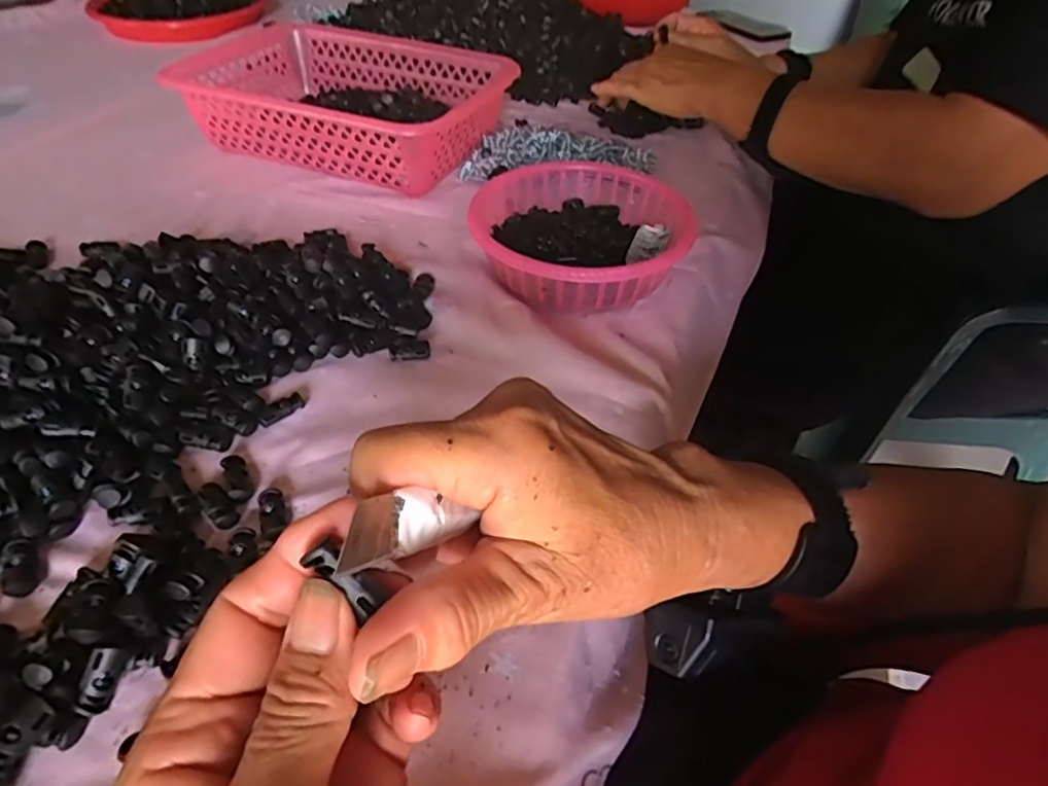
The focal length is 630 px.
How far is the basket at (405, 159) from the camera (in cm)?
64.9
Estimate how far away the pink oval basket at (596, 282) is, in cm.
50.3
